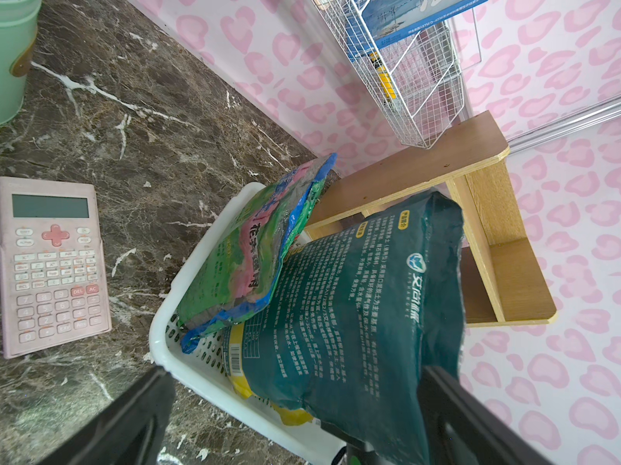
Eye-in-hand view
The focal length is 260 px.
Where does the glossy green fertilizer bag at (362, 317) sit laterally compared with the fingertips? (in centimeters) Leave out the unit. Count right as positive.
5.1
Suppose you drive the end effector forward by 30 centimeters. Would you still come up short of the pink calculator?
No.
Tell me the sideways offset of the pink calculator relative to the end effector. (in centimeters) Leave out the unit. Positive means right.
-24.8
